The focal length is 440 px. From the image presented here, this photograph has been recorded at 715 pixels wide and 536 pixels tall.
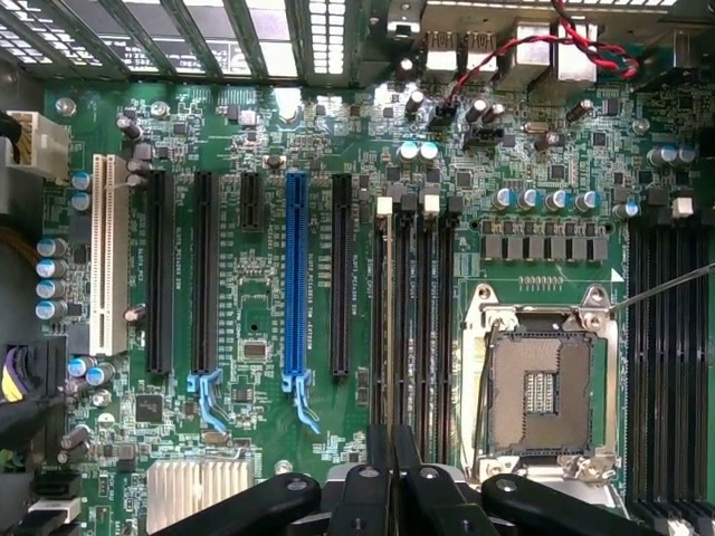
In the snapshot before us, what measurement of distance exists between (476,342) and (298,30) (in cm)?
15.2

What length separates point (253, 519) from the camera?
89 millimetres

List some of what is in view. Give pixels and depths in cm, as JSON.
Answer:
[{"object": "open CPU socket", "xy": [542, 385], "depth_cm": 20.9}, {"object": "green motherboard", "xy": [269, 324], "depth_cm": 20.4}]

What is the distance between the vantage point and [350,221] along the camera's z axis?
0.20m

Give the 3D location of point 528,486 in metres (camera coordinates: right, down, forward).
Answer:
(0.040, 0.050, 0.101)

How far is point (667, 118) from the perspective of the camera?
8.44 inches

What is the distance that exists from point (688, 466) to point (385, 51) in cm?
24.4

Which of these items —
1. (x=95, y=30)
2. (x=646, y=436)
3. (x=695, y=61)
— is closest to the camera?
(x=95, y=30)

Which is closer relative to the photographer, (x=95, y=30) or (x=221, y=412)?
(x=95, y=30)

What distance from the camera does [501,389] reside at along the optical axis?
0.21 meters

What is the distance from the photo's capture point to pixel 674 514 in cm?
20.2

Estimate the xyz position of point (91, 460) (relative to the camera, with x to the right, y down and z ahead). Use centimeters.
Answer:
(-12.1, 8.6, 19.8)

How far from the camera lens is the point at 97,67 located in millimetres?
189

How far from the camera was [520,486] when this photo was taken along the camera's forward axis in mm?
101

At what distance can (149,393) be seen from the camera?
0.657ft

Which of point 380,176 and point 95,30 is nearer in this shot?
point 95,30

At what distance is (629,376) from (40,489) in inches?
10.85

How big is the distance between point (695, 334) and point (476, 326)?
108mm
